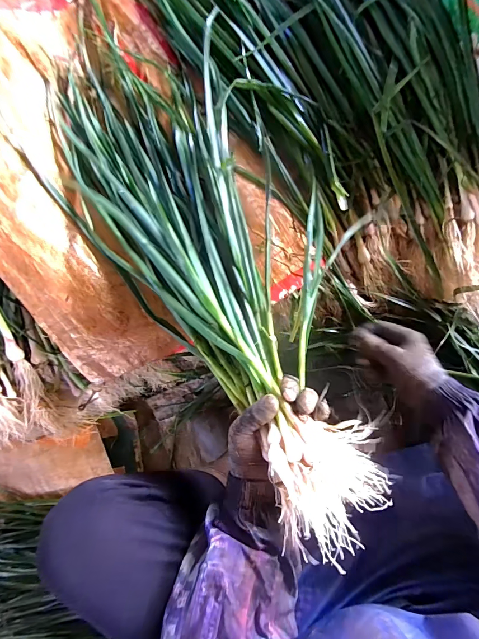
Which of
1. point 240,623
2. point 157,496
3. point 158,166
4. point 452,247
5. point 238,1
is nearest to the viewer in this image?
point 240,623

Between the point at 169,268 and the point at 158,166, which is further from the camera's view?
the point at 158,166

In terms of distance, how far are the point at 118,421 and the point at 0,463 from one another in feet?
0.83

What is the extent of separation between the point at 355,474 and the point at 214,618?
0.602 ft

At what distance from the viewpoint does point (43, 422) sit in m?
0.48

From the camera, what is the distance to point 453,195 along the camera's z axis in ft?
1.46

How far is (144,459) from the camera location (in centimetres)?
76.3

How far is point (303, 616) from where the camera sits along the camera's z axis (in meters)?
0.31

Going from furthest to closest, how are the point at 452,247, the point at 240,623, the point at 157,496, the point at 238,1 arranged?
1. the point at 238,1
2. the point at 452,247
3. the point at 157,496
4. the point at 240,623

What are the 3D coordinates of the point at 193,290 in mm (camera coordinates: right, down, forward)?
(-45, -24, 375)

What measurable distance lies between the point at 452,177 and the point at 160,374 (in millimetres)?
559

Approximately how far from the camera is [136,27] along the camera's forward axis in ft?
1.84

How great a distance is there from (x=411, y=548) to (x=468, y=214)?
431 millimetres

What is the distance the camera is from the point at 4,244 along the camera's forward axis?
17.86 inches

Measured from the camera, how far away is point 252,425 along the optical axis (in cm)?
31.7

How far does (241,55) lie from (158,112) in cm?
13.3

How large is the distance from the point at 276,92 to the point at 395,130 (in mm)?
166

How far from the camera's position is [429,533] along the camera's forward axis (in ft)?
1.12

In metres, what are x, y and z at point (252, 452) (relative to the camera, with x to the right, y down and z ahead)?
(0.016, 0.140, 0.323)

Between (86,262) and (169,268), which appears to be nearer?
(169,268)

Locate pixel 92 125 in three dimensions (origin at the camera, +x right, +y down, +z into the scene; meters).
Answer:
(-0.186, -0.243, 0.514)

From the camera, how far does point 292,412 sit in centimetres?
31.1

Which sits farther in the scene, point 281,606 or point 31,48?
point 31,48
